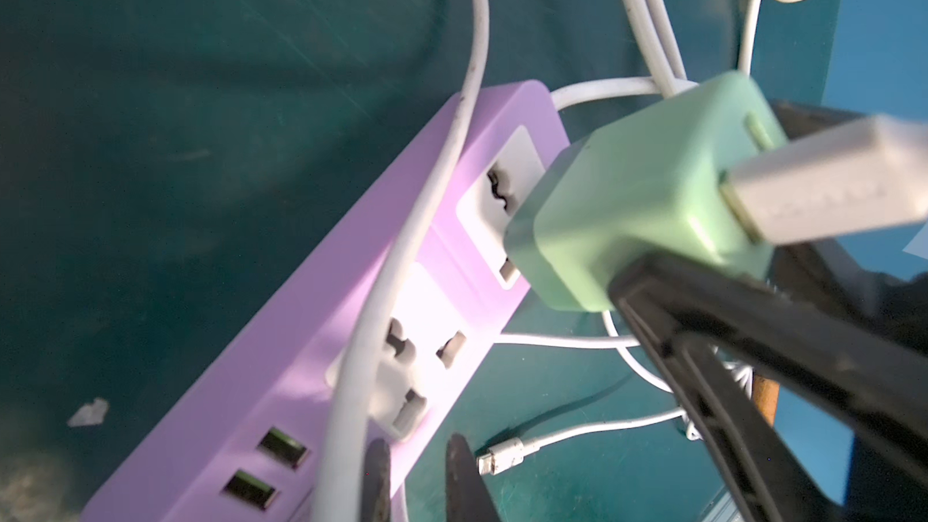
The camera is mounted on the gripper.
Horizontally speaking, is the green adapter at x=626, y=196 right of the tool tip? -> yes
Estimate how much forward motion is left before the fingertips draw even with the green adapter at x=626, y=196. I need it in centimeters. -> I'd say 1.3 cm.
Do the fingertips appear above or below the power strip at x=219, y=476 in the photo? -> The fingertips appear above the power strip at x=219, y=476 in the photo.
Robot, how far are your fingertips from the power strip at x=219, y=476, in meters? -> Something like 0.044 m.
